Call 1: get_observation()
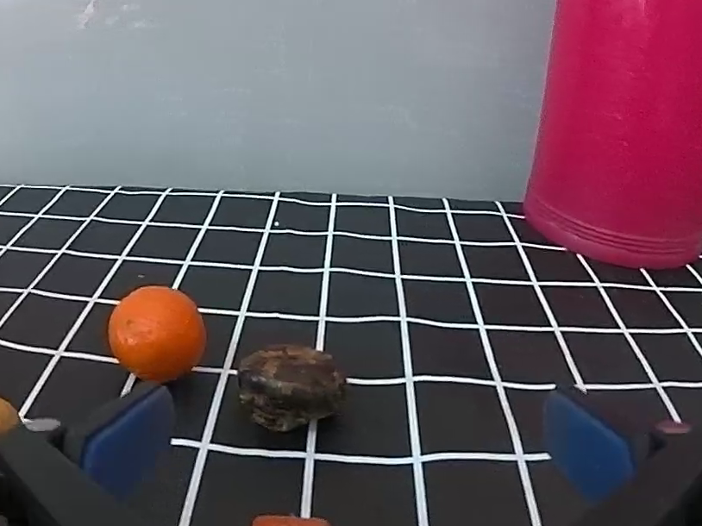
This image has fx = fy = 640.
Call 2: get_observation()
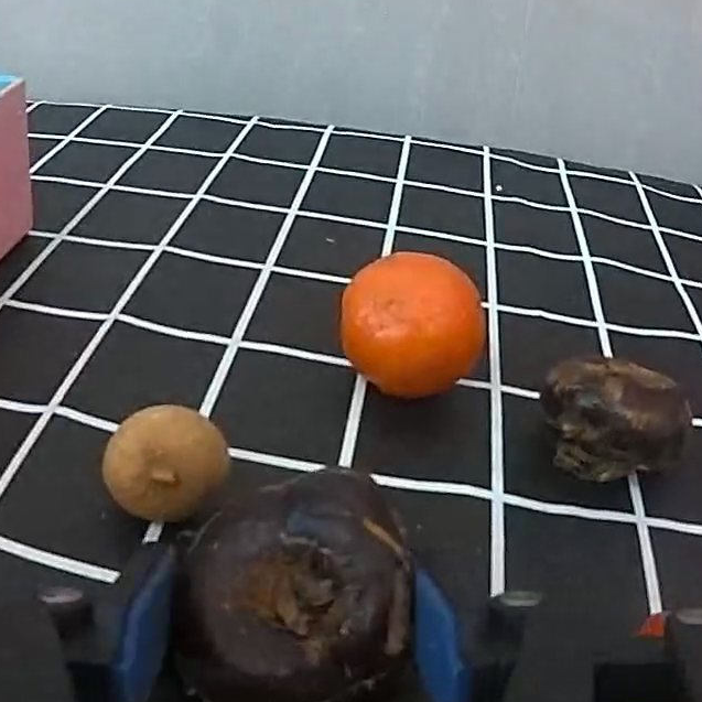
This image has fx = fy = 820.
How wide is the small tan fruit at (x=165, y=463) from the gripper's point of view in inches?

1.0

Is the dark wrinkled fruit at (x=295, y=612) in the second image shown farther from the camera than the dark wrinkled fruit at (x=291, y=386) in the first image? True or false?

False.

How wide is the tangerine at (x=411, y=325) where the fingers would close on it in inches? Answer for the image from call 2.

1.6

